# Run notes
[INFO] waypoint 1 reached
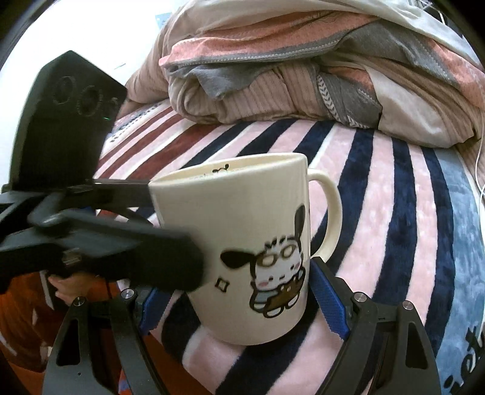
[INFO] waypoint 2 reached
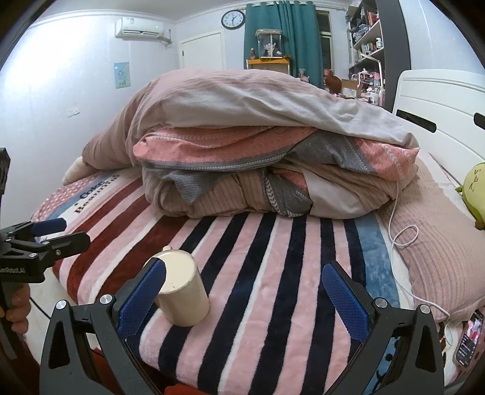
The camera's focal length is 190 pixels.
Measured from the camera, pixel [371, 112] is 0.339 m away.
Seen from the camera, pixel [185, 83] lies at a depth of 0.361 m.
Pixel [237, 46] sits 2.203 m from the camera.
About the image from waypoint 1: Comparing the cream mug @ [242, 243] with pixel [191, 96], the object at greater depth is pixel [191, 96].
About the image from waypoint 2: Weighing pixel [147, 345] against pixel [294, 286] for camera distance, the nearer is pixel [147, 345].
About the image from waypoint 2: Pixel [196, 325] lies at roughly 0.231 m from the camera.
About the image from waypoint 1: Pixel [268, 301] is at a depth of 0.079 m.
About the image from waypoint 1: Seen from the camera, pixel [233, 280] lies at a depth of 0.073 m.
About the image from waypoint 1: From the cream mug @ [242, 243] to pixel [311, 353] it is 0.101 m.
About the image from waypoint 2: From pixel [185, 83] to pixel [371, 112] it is 0.465 m.
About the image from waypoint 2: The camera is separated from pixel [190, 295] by 0.209 m.
